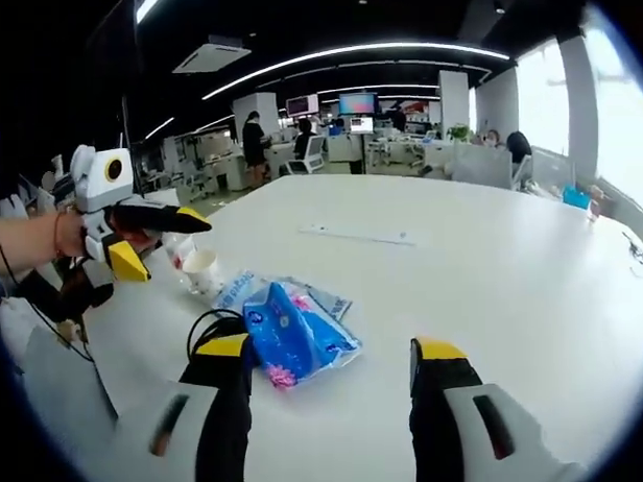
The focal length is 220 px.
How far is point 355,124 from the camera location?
3070 millimetres

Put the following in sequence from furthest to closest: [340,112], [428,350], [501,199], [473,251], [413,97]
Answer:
1. [413,97]
2. [340,112]
3. [501,199]
4. [473,251]
5. [428,350]

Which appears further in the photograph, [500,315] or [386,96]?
[386,96]

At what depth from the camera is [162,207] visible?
21.6 cm

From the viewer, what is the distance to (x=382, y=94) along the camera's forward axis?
473.9cm

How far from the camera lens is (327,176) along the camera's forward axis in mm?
1078

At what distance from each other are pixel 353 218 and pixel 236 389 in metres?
0.564

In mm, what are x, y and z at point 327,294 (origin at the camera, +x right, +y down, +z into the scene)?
(9, 83, 332)

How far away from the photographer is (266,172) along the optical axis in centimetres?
366.7

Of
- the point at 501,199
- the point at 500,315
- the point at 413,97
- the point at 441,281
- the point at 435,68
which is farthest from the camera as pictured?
the point at 413,97

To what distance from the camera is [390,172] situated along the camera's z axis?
4071 mm

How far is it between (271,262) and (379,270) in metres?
0.221

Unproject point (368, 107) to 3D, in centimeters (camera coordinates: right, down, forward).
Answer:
(69.1, -198.7, 280.5)

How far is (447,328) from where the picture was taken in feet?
0.829

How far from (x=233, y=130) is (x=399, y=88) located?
15.019 ft

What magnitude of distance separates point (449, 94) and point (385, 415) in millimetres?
5836

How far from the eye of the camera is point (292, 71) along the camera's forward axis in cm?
426.8

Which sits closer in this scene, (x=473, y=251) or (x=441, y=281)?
(x=441, y=281)

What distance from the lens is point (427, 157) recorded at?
2531mm

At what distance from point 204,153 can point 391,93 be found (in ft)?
16.814

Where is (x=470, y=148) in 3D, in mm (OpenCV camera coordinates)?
(997, -630, 1146)

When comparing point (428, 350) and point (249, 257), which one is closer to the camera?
point (428, 350)

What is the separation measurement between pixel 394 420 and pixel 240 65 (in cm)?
515.8
